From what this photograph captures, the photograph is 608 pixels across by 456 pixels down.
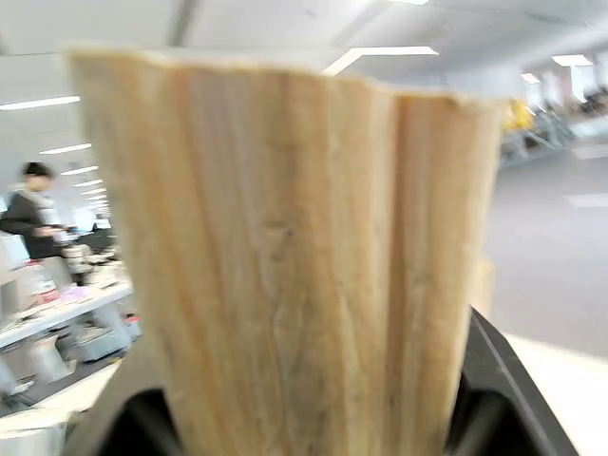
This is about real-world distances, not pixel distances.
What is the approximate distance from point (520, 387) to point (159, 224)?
0.07 meters

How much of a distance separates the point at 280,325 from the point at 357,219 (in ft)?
0.07

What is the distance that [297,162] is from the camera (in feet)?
0.14

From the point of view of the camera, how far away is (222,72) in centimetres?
4.0

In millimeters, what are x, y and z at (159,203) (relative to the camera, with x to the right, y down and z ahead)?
(-24, -6, 44)

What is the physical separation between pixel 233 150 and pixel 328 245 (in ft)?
0.07

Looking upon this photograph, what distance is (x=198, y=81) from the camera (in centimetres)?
4.0

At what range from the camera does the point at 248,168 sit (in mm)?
43

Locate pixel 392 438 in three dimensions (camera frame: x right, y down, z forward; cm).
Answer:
(1.6, 4.1, 6.1)

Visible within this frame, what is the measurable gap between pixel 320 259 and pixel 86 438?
0.05m

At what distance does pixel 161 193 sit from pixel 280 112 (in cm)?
2.1

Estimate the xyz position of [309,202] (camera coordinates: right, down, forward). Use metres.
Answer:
(-0.001, -0.006, 0.045)

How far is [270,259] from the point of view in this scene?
0.05 m

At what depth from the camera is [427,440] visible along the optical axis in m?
0.06

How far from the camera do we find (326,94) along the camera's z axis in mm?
42

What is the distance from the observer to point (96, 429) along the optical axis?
0.05 m

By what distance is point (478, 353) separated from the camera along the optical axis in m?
0.06
